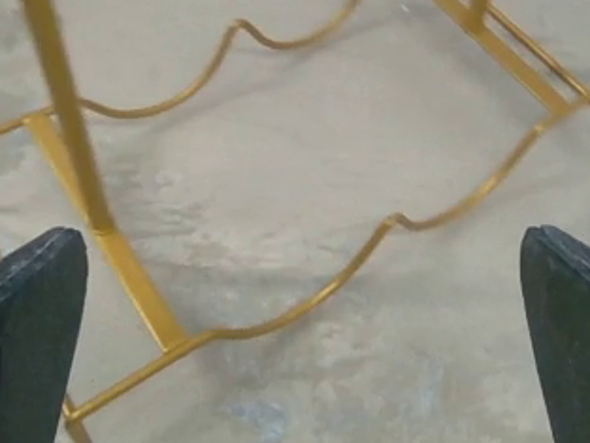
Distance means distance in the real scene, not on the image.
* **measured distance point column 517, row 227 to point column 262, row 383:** 15.9 cm.
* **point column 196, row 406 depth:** 38.6 cm.
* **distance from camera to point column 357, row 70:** 49.3 cm.
